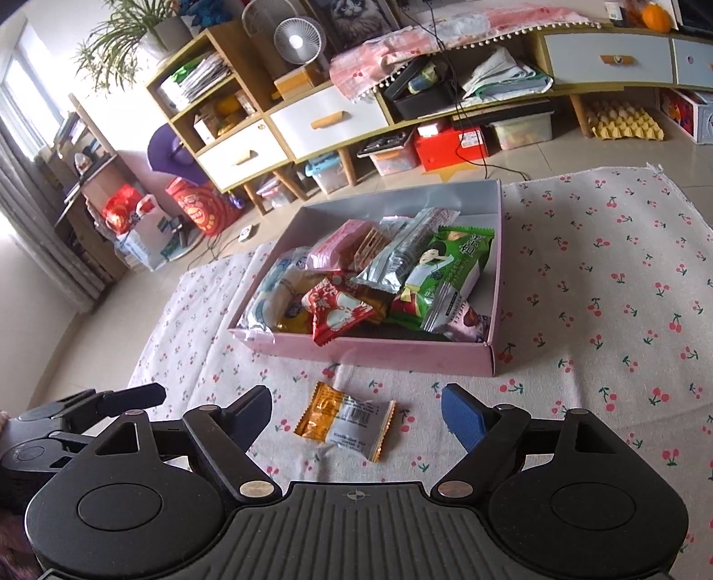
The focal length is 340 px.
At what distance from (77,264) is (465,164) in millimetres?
2532

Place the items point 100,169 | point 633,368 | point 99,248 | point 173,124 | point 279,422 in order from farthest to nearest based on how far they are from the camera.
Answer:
point 99,248, point 100,169, point 173,124, point 279,422, point 633,368

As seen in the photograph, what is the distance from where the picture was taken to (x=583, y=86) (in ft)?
2.319

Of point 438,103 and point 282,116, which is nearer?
point 438,103

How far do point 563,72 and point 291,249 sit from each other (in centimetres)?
95.1

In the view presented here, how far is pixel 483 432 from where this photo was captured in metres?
0.091

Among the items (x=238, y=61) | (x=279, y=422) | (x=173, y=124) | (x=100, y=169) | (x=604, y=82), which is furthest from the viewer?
(x=100, y=169)

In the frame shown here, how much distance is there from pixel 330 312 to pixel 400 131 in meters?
0.971

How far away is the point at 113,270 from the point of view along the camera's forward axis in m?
2.043

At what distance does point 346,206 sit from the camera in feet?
1.336

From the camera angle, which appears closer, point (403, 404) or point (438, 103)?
point (403, 404)

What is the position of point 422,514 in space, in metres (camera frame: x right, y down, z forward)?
(0.011, 0.038, 0.048)

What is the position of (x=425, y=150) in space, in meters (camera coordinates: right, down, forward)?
(0.223, -0.459, 1.029)

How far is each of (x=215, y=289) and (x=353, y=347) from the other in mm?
327

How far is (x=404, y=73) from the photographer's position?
2.750 feet

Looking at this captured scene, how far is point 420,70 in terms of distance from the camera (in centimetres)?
82.1

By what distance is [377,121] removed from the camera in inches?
39.09

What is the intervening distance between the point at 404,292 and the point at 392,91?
87.2 cm

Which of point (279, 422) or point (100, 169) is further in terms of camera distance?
point (100, 169)

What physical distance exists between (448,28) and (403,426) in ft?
3.400

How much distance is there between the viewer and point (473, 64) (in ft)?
2.829

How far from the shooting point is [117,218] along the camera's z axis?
1.464 metres

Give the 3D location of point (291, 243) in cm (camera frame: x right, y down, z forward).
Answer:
(-8.0, -5.8, 41.0)
